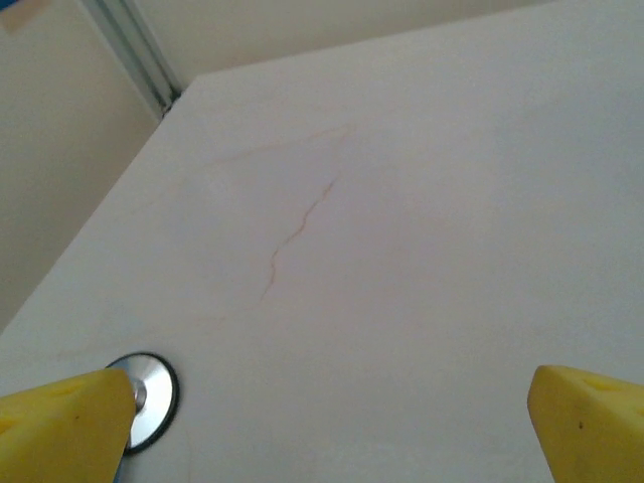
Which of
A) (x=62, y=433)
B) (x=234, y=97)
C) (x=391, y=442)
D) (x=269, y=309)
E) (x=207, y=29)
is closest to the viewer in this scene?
(x=62, y=433)

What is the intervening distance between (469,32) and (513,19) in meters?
0.039

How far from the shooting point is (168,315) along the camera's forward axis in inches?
8.86

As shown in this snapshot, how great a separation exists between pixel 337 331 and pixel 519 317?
81 mm

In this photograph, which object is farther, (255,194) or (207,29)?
(207,29)

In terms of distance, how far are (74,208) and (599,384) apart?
1.425 feet

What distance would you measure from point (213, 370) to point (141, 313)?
70 millimetres

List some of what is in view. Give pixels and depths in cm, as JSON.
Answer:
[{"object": "small round metal disc", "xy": [152, 397], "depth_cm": 18.5}]

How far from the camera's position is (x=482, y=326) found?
0.560 feet

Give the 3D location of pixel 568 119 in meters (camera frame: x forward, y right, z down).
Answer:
(0.243, 0.152, -0.075)

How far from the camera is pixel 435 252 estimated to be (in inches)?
8.03

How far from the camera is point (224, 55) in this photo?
468 millimetres

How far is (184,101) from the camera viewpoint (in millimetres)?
430

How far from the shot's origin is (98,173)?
41.6 cm

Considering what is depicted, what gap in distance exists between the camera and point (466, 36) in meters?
0.353

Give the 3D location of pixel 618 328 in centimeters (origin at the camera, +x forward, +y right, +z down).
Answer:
(15.5, 11.7, 3.5)

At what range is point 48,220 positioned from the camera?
14.22 inches

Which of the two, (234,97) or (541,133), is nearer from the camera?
(541,133)
